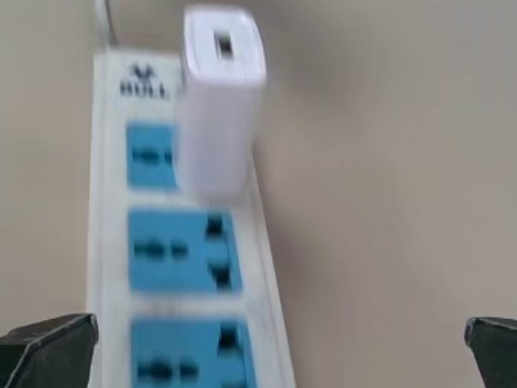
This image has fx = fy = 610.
Question: What would the white charger at (219,97) measure tip to tip? (Unit: millimeters)
Answer: Looks like 63mm.

Question: What's the white charger at (219,97)'s width? (Unit: millimeters)
Answer: roughly 24mm

Question: What distance separates the white charger at (219,97) from the camera? (Unit: millimeters)
Answer: Close to 179mm.

